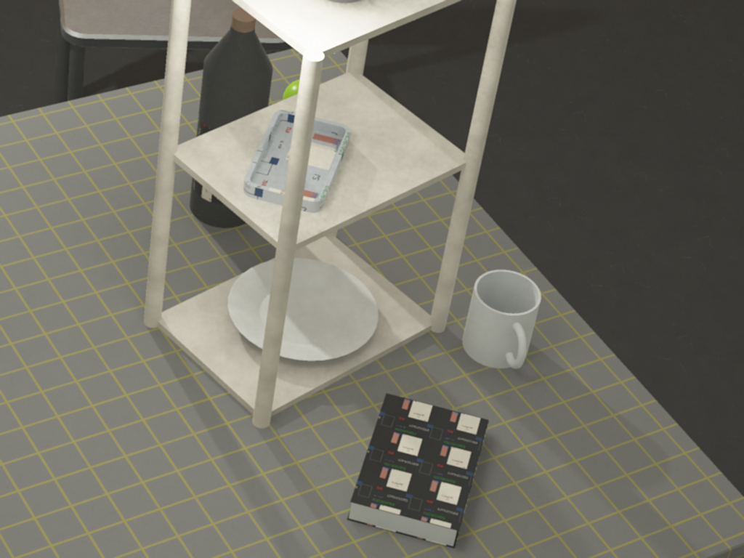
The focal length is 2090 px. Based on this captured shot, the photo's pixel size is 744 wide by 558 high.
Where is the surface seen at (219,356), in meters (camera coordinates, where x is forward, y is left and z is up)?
(2.574, 0.187, -0.095)

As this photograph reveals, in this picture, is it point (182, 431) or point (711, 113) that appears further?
point (711, 113)

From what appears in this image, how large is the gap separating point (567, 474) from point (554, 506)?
5.7 centimetres

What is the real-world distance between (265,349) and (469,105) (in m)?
2.299

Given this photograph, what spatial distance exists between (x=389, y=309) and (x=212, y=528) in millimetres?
440

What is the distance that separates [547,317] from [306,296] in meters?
0.317

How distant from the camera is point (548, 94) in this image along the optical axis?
4720 millimetres

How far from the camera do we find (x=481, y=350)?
8.625 ft

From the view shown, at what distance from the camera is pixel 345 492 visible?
2445mm

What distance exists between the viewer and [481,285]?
8.654 ft

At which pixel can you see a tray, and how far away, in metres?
(276, 158), 2.447 metres

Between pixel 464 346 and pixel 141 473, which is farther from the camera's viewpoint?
pixel 464 346

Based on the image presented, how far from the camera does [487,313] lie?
259.0 cm

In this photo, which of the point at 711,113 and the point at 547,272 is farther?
the point at 711,113

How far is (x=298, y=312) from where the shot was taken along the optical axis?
8.685 feet

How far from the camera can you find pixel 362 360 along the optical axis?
2.604m

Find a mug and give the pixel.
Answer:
(501, 319)

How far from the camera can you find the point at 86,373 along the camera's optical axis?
8.312ft

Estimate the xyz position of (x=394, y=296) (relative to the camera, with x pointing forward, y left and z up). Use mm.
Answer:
(2702, -29, -22)
